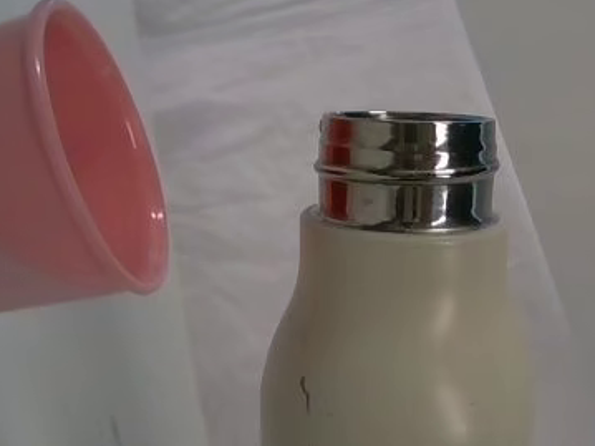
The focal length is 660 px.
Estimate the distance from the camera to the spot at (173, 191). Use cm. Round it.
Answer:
It's roughly 63 cm from the lens.
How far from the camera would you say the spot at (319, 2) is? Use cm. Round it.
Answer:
Its depth is about 69 cm.
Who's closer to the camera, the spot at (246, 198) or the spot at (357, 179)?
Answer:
It looks like the spot at (357, 179) is nearer.
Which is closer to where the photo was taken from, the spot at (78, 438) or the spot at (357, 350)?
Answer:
the spot at (357, 350)
